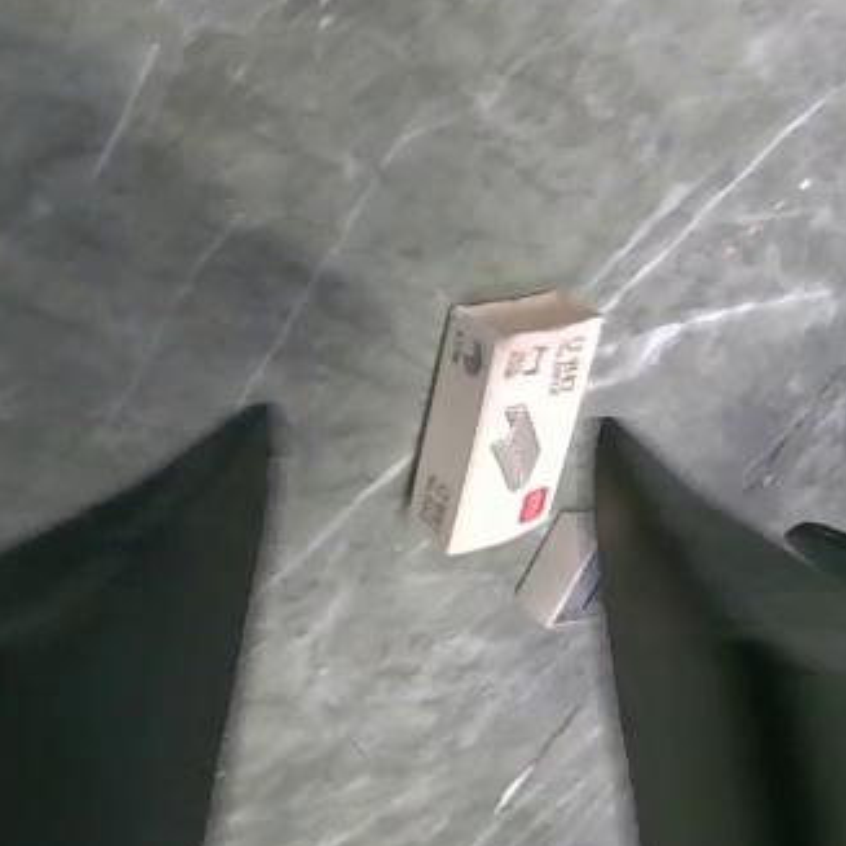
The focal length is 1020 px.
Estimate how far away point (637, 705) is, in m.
0.098
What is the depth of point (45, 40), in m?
0.131
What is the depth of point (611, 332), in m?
0.248
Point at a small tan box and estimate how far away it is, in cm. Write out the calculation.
Position in the image: (508, 428)
Edges: (473, 553), (530, 298)
Span in the image = √((530 − 473)² + (553 − 298)²) = 261 px
Actual span ≈ 5.7 cm
Depth = focal length × actual span / span in the image = 1020 × 5.7 / 261 = 22.3 cm
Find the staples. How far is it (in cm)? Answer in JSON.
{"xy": [560, 575], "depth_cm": 28.9}
